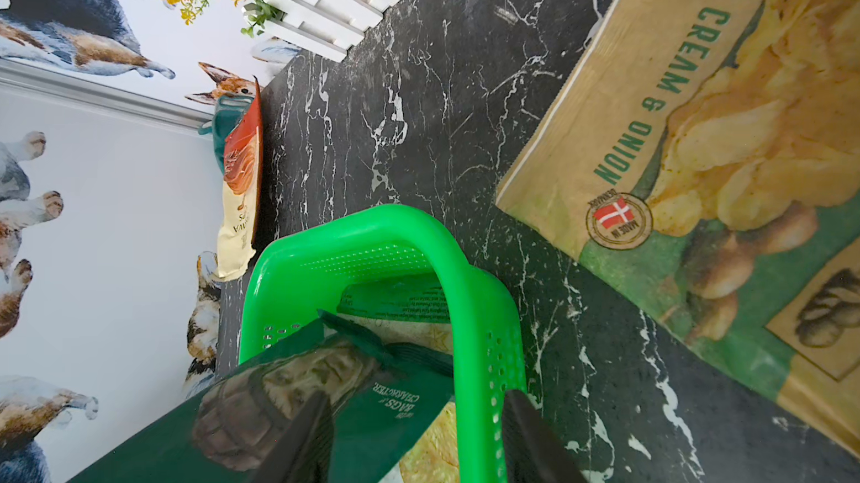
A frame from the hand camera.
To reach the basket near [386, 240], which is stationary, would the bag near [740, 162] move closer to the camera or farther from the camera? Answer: farther
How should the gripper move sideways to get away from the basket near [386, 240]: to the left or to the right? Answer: right
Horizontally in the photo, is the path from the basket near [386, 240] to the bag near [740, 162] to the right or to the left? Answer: right
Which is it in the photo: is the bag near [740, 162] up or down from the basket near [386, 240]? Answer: up
